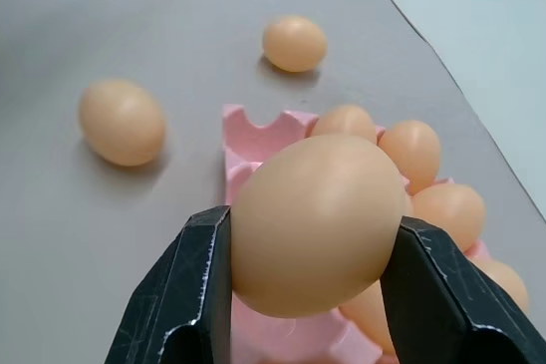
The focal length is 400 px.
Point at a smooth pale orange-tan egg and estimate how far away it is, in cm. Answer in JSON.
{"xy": [453, 208], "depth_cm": 20.3}
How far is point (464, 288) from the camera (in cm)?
6.5
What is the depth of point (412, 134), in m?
0.234
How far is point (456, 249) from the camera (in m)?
0.075
